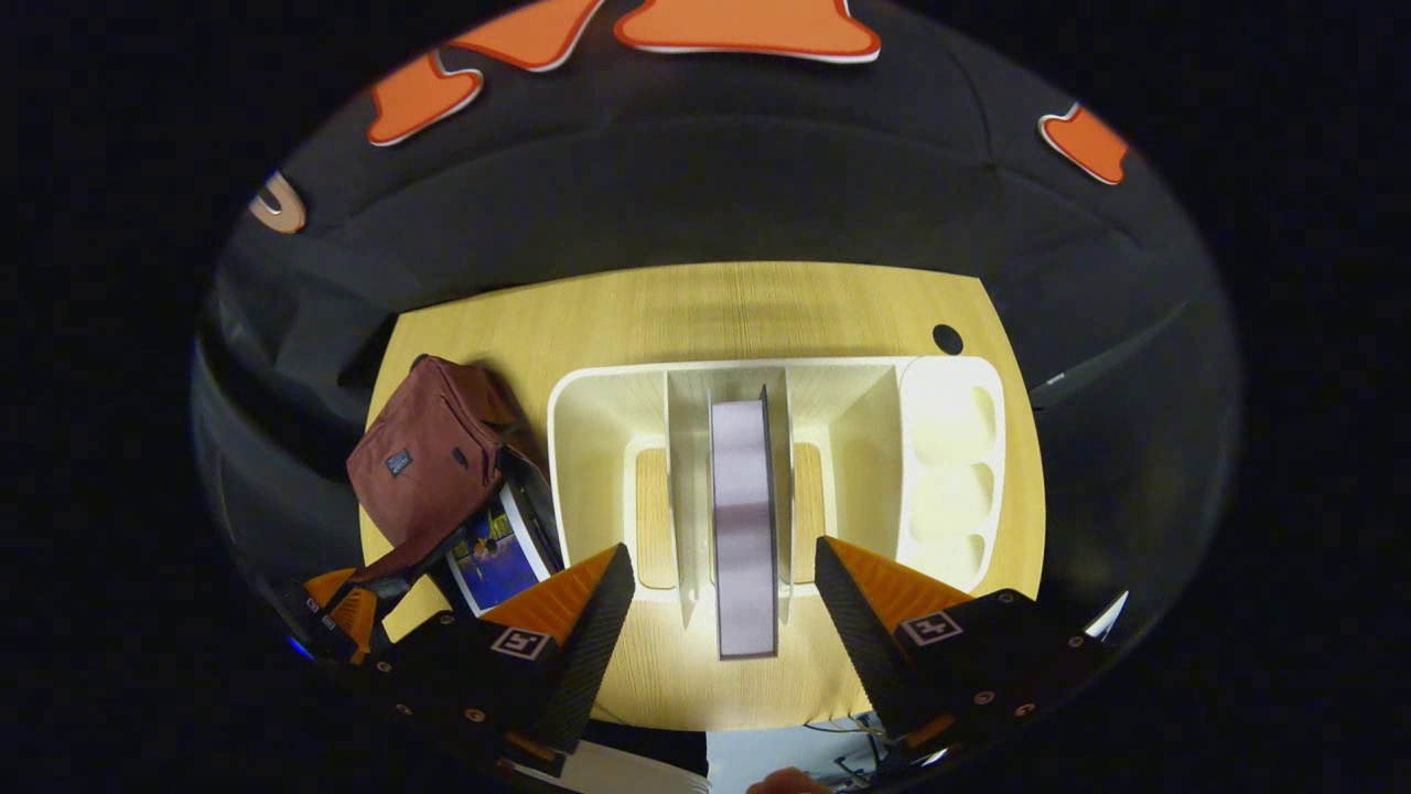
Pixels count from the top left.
Q: I'd like to know the width of the upright book. In millimetres, please.
A: Best guess: 29 mm.
Q: In three-dimensional space, how far apart are the upright book near (x=744, y=519) and the bookshelf near (x=583, y=409)? In millimetres, please.
A: Around 174 mm, point to point.
Q: From the camera, how far is the bookshelf? In millimetres, please.
A: That's 272 mm.
